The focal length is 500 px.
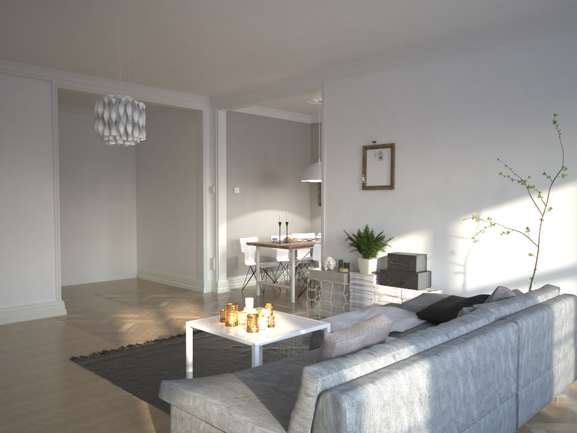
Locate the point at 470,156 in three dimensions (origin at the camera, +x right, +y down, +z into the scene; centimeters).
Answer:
(164, -61, 450)

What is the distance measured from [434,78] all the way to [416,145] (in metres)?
0.64

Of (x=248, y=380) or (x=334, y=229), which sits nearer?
(x=248, y=380)

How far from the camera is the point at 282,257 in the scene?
7873 millimetres

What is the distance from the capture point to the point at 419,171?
4864 mm

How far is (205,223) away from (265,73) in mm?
2454

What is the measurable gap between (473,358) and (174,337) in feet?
10.7

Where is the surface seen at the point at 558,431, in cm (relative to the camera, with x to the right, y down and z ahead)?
(156, 120, 289)

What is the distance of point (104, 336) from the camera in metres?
4.88

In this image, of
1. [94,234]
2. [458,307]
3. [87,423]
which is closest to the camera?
[87,423]

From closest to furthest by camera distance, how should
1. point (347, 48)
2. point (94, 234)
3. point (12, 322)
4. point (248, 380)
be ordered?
point (248, 380), point (347, 48), point (12, 322), point (94, 234)

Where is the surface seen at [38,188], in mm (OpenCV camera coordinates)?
(-2794, -400, 5585)

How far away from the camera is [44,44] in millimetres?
4701

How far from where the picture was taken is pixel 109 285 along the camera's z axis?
7.86 meters

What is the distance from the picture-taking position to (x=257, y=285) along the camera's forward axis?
7.01 meters

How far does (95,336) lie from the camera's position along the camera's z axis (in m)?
4.89

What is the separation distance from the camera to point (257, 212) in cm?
790

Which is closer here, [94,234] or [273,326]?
[273,326]

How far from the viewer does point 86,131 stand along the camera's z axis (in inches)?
312

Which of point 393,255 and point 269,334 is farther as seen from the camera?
point 393,255

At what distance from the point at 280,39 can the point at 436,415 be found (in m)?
3.55

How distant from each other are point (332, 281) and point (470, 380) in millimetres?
3056

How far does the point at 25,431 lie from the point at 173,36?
3.30 meters
